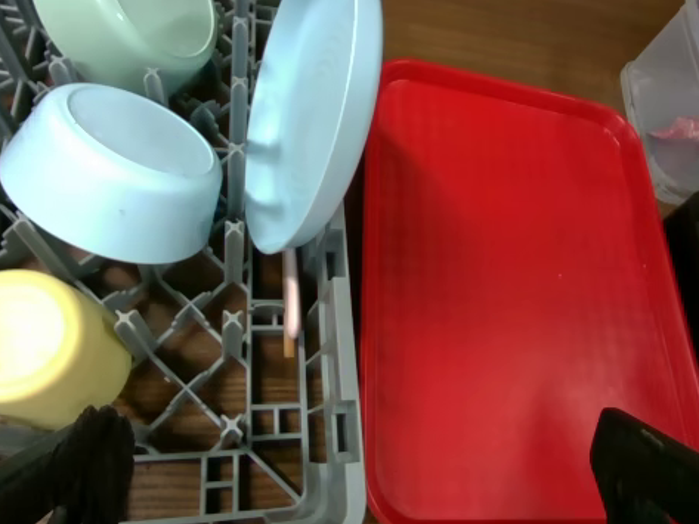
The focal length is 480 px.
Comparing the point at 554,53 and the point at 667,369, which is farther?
the point at 554,53

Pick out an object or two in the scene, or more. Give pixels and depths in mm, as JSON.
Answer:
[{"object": "yellow cup", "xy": [22, 340], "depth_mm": 202}, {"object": "thin wooden chopstick", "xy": [288, 298], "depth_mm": 314}]

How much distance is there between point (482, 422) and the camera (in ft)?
1.157

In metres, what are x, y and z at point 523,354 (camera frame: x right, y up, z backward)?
(0.141, -0.075, -0.381)

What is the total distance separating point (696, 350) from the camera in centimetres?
41.7

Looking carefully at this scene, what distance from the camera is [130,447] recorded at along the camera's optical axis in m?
0.097

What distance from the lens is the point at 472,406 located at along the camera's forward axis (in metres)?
0.355

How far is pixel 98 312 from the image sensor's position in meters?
0.236

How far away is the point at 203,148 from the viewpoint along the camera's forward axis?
29.4cm

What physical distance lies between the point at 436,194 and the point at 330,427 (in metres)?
0.237

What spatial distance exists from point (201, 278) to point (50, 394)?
148mm

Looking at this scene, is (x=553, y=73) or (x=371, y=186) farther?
(x=553, y=73)

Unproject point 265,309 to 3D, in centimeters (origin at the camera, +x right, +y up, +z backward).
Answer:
(-5.7, -3.2, -33.0)

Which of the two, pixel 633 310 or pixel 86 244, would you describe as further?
pixel 633 310

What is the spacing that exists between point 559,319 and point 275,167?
0.872 ft

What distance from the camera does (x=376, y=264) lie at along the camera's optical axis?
378 mm

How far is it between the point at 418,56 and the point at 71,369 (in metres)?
0.422

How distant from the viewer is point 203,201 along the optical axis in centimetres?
27.5
